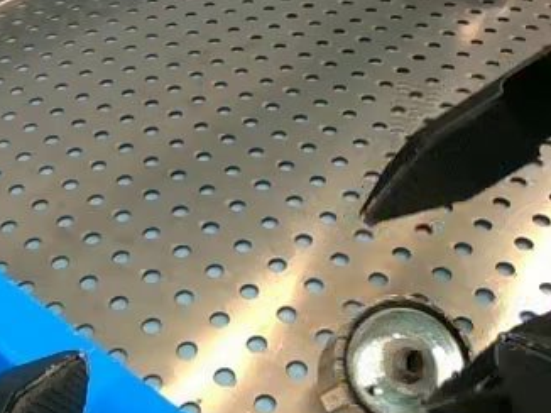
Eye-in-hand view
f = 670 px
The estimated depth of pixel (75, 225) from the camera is 24.4 cm.
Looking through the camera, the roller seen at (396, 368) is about 17.5 cm away.
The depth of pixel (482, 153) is 19.6 cm.
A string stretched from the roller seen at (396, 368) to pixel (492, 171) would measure 6.7 cm.
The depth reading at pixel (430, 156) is 19.9 cm.
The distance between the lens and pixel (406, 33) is 36.0 cm.
